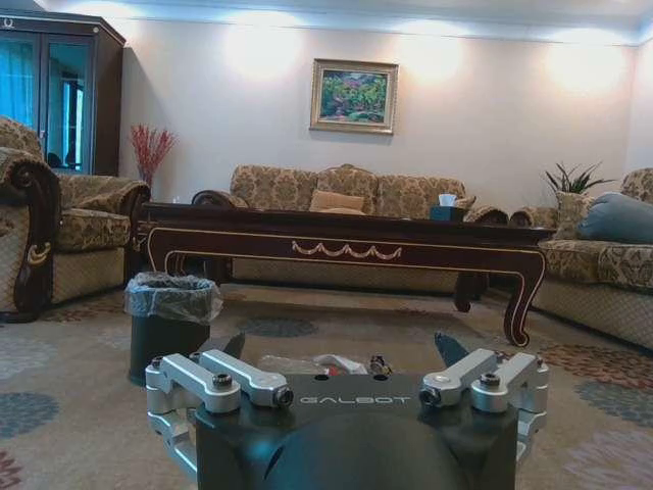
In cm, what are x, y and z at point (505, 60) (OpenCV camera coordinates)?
(171.8, -176.0, 371.4)

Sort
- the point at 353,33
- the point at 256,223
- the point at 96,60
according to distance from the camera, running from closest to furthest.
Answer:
1. the point at 256,223
2. the point at 96,60
3. the point at 353,33

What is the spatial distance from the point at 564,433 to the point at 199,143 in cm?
362.2

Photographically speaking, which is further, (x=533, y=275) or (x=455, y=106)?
(x=455, y=106)

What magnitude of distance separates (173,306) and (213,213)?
617 mm

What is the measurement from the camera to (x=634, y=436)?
3.134 feet

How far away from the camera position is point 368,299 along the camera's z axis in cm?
262.6

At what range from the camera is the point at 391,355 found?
1462mm

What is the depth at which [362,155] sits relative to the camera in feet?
12.37

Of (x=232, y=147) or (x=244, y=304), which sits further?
(x=232, y=147)

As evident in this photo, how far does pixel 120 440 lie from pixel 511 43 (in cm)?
430.8

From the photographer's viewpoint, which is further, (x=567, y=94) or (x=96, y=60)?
(x=567, y=94)

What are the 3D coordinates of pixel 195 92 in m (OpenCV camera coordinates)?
(-1.201, -1.475, 3.758)

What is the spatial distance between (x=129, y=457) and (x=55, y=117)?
12.029 feet

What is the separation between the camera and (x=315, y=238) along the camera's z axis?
5.487ft

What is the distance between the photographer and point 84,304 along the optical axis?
1.95m

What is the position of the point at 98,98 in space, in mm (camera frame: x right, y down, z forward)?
(-1929, -1291, 3407)

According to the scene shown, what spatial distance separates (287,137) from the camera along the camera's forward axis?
12.376ft

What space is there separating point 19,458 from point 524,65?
14.440 ft

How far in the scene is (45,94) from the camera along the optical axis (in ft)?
11.07

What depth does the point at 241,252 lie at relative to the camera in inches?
65.60

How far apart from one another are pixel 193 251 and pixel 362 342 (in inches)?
31.33

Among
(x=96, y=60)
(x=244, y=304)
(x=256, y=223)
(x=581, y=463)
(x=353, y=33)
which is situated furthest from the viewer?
(x=353, y=33)
